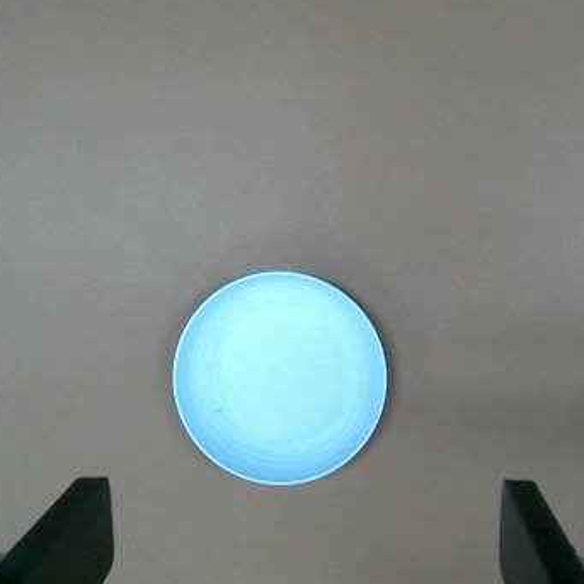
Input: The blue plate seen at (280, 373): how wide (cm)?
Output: around 19.7 cm
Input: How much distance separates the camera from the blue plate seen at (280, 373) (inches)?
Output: around 24.6 in
